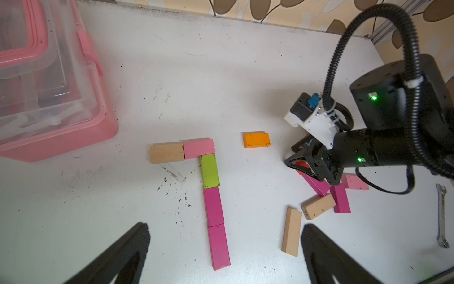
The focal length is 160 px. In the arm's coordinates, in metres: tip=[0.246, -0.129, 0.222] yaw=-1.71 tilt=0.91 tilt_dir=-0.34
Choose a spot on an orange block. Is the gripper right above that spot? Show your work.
Orange block: at (256, 140)
Going straight down, the gripper lands at: (197, 221)
Gap right in the image ≈ 0.115 m
Gap up in the image ≈ 0.149 m
Image right, in the arm's axes = (cos(yaw), sin(yaw)) = (cos(-1.71), sin(-1.71)) = (-0.139, -0.990)
Image up, in the arm's axes = (-sin(yaw), cos(yaw)) = (0.990, -0.139)
Move = gap right · image right + gap up · image up = 0.115 · (-0.139, -0.990) + 0.149 · (0.990, -0.139) = (0.132, -0.135) m
New position = tip + move = (0.246, -0.129) + (0.132, -0.135) = (0.378, -0.264) m
Distance to move = √(0.132² + (-0.135)²) = 0.189 m
Lined up (within 0.02 m)? 0.189 ≥ 0.02, so no
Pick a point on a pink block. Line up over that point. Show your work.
Pink block: at (216, 231)
Going straight down, the gripper lands at: (197, 221)
Gap right in the image ≈ 0.033 m
Gap up in the image ≈ -0.015 m
Image right, in the arm's axes = (cos(yaw), sin(yaw)) = (cos(-1.71), sin(-1.71)) = (-0.139, -0.990)
Image up, in the arm's axes = (-sin(yaw), cos(yaw)) = (0.990, -0.139)
Move = gap right · image right + gap up · image up = 0.033 · (-0.139, -0.990) + (-0.015) · (0.990, -0.139) = (-0.019, -0.031) m
New position = tip + move = (0.246, -0.129) + (-0.019, -0.031) = (0.227, -0.160) m
Distance to move = √((-0.019)² + (-0.031)²) = 0.036 m
Lined up to begin with (within 0.02 m)? 0.036 ≥ 0.02, so no
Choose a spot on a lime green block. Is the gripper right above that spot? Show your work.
Lime green block: at (207, 159)
Going straight down, the gripper lands at: (197, 221)
Gap right in the image ≈ 0.011 m
Gap up in the image ≈ 0.103 m
Image right, in the arm's axes = (cos(yaw), sin(yaw)) = (cos(-1.71), sin(-1.71)) = (-0.139, -0.990)
Image up, in the arm's axes = (-sin(yaw), cos(yaw)) = (0.990, -0.139)
Move = gap right · image right + gap up · image up = 0.011 · (-0.139, -0.990) + 0.103 · (0.990, -0.139) = (0.100, -0.025) m
New position = tip + move = (0.246, -0.129) + (0.100, -0.025) = (0.346, -0.154) m
Distance to move = √(0.100² + (-0.025)²) = 0.103 m
Lined up (within 0.02 m)? 0.103 ≥ 0.02, so no
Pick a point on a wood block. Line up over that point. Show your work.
Wood block: at (292, 231)
Going straight down, the gripper lands at: (197, 221)
Gap right in the image ≈ 0.178 m
Gap up in the image ≈ -0.017 m
Image right, in the arm's axes = (cos(yaw), sin(yaw)) = (cos(-1.71), sin(-1.71)) = (-0.139, -0.990)
Image up, in the arm's axes = (-sin(yaw), cos(yaw)) = (0.990, -0.139)
Move = gap right · image right + gap up · image up = 0.178 · (-0.139, -0.990) + (-0.017) · (0.990, -0.139) = (-0.042, -0.174) m
New position = tip + move = (0.246, -0.129) + (-0.042, -0.174) = (0.204, -0.303) m
Distance to move = √((-0.042)² + (-0.174)²) = 0.179 m
Lined up to begin with (within 0.02 m)? 0.179 ≥ 0.02, so no
